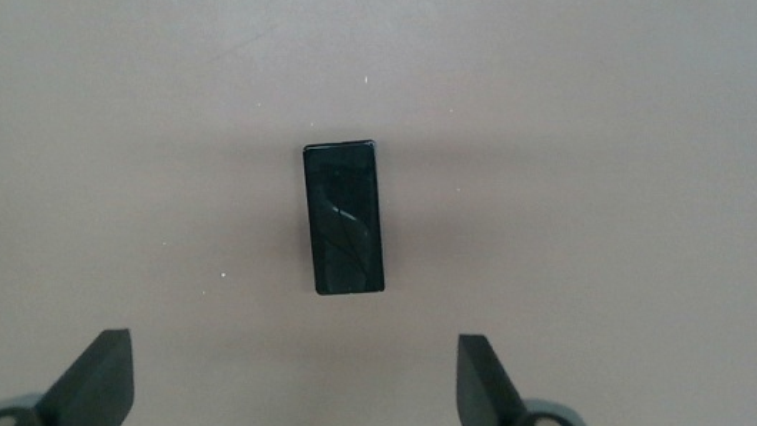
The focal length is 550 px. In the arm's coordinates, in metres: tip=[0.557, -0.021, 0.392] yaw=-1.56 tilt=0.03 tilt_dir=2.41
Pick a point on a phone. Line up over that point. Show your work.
Phone: pixel (340, 170)
Spot straight below the gripper: (330, 151)
Error right in the picture ~ 0.010 m
Error up in the picture ~ -0.018 m
Picture right, in the arm's axes = (cos(yaw), sin(yaw)) = (cos(-1.56), sin(-1.56)) = (0.011, -1.000)
Picture up, in the arm's axes = (-sin(yaw), cos(yaw)) = (1.000, 0.011)
Move = error right * picture right + error up * picture up = 0.010 * (0.011, -1.000) + (-0.018) * (1.000, 0.011) = (-0.018, -0.010) m
Target = tip + move = (0.557, -0.021) + (-0.018, -0.010) = (0.539, -0.031) m
Length of the move = sqrt((-0.018)**2 + (-0.010)**2) = 0.021 m
Already lined up (within 0.02 m)? 0.021 >= 0.02, so no
